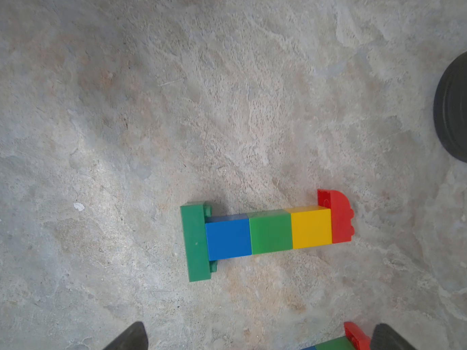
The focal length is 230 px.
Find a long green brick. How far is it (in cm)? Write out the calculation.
Pixel: (195, 211)
Edge pixels: (195, 202), (204, 279)
Size in pixels = √((204 - 195)² + (279 - 202)²) = 78 px
True size ≈ 6.4 cm
Depth = focal length · true size / size in pixels = 230 · 6.4 / 78 = 18.9 cm
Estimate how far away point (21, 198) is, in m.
0.204
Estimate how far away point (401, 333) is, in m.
0.276
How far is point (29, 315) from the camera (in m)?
0.215
